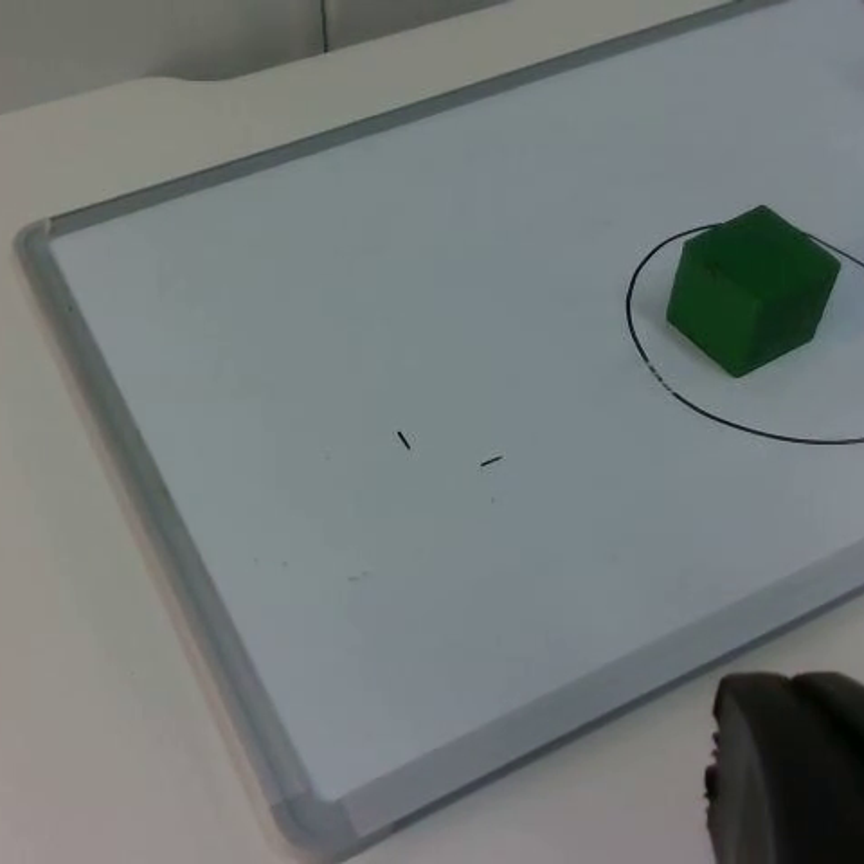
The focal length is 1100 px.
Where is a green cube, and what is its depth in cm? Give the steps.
Location: (749, 287)
Endpoints: (703, 350), (797, 229)
Size in the image = √((797 − 703)² + (350 − 229)²) = 153 px
True size ≈ 6.7 cm
Distance = focal length × true size / size in the image = 1100 × 6.7 / 153 = 48.2 cm
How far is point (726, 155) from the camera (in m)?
0.635
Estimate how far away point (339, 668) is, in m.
0.429
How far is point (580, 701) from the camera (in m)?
0.417
